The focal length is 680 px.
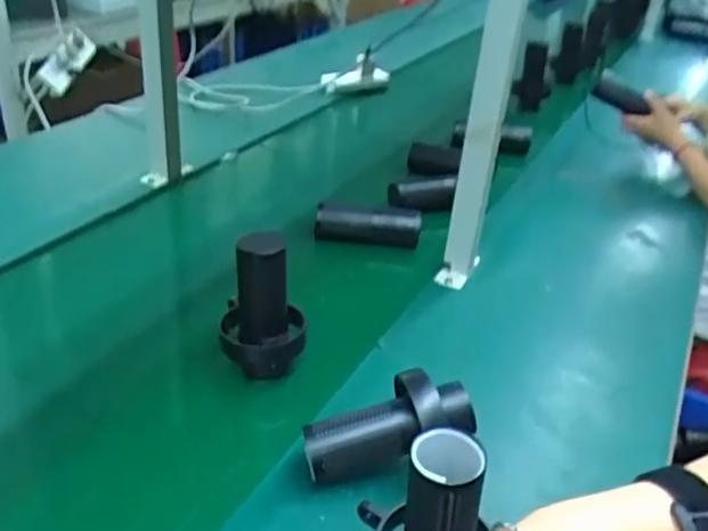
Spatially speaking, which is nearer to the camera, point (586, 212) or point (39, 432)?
point (39, 432)

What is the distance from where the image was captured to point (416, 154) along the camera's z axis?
137.5 centimetres

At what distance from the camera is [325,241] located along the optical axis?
3.579ft

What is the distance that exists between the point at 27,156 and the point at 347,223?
0.71 metres

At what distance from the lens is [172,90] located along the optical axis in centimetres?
107.3

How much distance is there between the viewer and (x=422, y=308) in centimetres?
93.9

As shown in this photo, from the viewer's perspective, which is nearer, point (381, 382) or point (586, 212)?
point (381, 382)

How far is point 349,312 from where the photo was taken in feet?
3.49

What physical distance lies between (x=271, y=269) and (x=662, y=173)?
3.853 ft

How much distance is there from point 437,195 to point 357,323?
0.35m

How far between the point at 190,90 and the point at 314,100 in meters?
0.29

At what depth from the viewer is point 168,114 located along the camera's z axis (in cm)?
111.5

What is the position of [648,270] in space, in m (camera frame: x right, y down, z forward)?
(0.488, 0.009, 1.135)

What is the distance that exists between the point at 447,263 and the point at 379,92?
46.73 inches

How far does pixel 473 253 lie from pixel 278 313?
0.38 meters

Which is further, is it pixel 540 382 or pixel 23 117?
pixel 23 117

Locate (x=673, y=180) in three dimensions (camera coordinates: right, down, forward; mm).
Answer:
(712, -189, 1526)

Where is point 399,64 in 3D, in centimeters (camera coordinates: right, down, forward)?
(13.1, -57.9, 197.1)

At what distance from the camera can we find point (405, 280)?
3.559ft

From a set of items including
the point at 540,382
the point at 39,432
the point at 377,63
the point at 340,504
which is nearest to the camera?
the point at 340,504

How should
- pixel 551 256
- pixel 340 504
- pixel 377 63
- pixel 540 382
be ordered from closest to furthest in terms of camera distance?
pixel 340 504, pixel 540 382, pixel 551 256, pixel 377 63

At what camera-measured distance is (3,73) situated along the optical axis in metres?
1.86

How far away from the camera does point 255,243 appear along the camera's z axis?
72.8 centimetres
